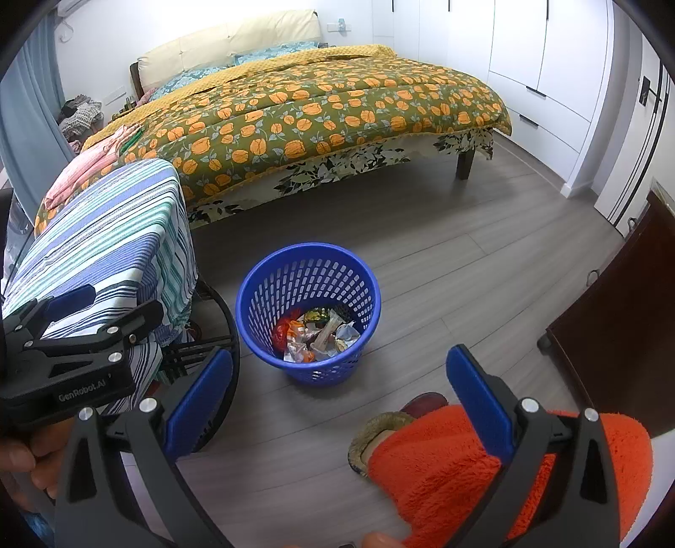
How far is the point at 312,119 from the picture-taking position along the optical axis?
0.565m

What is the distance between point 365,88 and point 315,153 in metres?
0.280

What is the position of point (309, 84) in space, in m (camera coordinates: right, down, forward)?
(-0.083, -0.570, 0.601)

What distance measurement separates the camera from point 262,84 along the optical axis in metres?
0.705

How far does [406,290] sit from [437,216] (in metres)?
0.374

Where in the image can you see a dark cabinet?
(611, 329)

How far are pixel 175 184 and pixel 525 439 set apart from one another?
1.561 ft

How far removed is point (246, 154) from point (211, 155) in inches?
3.46

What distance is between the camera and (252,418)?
0.548m

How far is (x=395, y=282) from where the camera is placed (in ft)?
2.487

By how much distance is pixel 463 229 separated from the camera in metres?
0.875

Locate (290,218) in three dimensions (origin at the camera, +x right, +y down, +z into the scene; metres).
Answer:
(-0.173, -0.227, 0.945)

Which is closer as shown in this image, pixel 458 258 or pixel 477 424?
pixel 477 424

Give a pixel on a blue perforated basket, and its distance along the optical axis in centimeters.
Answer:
(270, 304), 55.6 centimeters

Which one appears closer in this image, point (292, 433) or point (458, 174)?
point (292, 433)

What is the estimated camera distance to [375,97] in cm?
59.8

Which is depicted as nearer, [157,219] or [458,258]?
[157,219]

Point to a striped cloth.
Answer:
(110, 227)

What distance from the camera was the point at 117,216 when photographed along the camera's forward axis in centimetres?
30.0

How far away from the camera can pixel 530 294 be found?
2.271 feet
